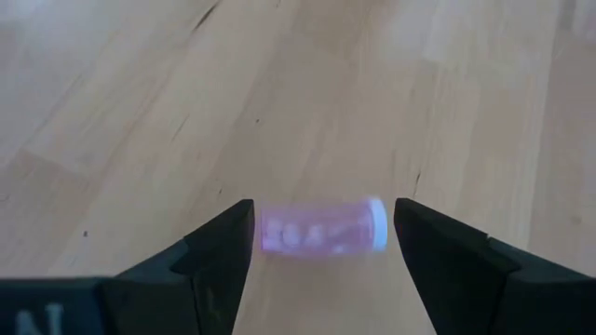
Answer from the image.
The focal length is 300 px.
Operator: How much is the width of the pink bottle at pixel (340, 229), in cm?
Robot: Approximately 2.5 centimeters
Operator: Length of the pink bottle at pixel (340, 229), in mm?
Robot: Approximately 69 millimeters
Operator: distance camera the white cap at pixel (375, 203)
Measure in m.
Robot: Approximately 0.173 meters
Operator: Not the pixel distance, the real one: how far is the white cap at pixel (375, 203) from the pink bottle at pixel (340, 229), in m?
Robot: Approximately 0.027 meters
